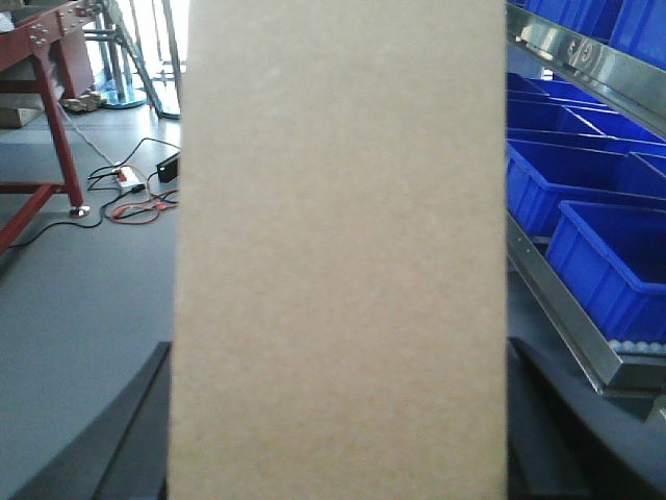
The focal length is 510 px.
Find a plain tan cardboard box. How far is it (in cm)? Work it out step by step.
Location: (338, 208)
Edges: (177, 250), (505, 250)
Size in the image = 505 − 177 = 328 px
Physical size ≈ 5.0 cm
Depth = focal length × physical size ÷ size in the image = 510 × 5.0 ÷ 328 = 7.8 cm
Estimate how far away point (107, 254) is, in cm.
196.9
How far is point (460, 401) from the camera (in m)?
0.08
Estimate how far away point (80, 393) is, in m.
1.42
